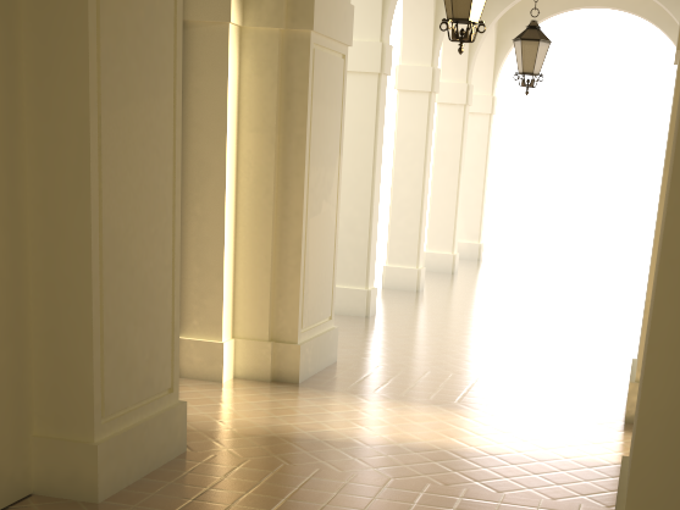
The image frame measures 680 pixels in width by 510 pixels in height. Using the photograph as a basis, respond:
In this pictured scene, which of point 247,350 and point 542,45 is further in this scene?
point 542,45

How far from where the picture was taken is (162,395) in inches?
333

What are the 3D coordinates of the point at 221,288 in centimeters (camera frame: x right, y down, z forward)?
(-123, 36, 1144)

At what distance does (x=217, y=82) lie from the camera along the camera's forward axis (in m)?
11.3

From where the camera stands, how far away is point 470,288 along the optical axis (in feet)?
70.8

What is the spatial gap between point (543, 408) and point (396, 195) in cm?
978

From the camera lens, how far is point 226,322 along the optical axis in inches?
455

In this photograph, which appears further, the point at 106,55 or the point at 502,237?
the point at 502,237

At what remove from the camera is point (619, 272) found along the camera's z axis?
89.1ft

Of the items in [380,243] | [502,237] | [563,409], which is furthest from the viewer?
[502,237]

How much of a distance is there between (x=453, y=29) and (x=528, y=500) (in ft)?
12.9

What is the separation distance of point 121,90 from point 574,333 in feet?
34.5

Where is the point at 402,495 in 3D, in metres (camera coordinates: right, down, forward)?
(0.46, 1.79, 7.87)

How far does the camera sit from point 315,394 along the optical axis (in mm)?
11162

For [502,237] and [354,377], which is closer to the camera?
[354,377]

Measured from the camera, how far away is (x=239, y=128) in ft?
38.0

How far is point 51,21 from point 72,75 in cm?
33

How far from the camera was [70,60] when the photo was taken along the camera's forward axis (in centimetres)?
717

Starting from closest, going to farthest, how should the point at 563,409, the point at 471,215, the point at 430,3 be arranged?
the point at 563,409 < the point at 430,3 < the point at 471,215

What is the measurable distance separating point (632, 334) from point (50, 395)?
451 inches

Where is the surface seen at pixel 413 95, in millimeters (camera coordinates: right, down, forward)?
(1344, -2801, 20295)

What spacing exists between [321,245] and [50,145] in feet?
17.5

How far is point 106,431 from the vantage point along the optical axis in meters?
7.53
